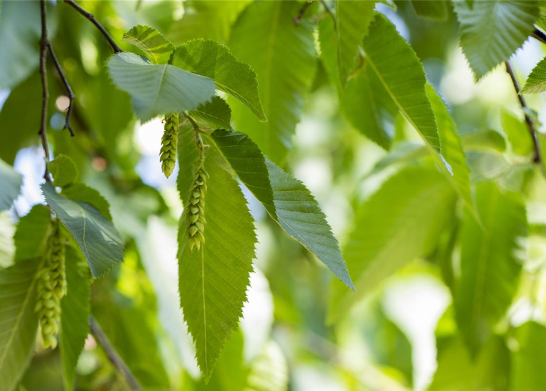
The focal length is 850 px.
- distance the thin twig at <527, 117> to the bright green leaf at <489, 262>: 8.6 centimetres.
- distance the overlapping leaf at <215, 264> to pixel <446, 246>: 21.2 centimetres.
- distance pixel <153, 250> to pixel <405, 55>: 23.5 centimetres.
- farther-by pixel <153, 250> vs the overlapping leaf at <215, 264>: 20.9 centimetres.
